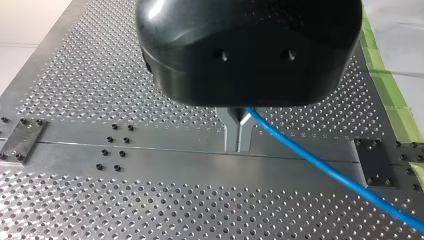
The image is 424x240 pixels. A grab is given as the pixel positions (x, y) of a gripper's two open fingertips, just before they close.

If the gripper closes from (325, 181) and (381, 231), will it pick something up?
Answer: Yes

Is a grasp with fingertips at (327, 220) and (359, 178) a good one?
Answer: Yes

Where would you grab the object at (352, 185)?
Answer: [[314, 186], [396, 229]]

